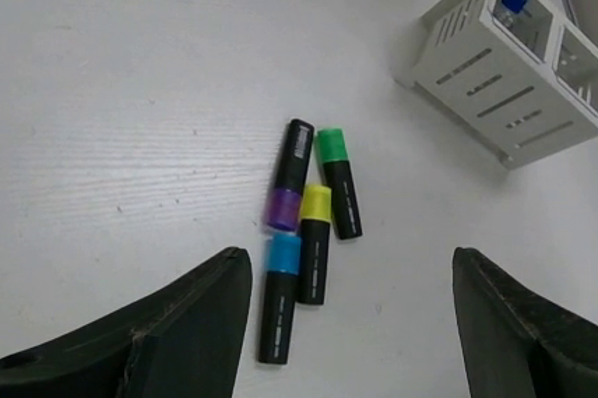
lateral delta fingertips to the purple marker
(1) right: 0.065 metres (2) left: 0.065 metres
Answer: (2) left: 0.065 metres
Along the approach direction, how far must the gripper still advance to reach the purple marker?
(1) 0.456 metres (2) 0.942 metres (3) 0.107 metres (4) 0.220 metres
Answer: (4) 0.220 metres
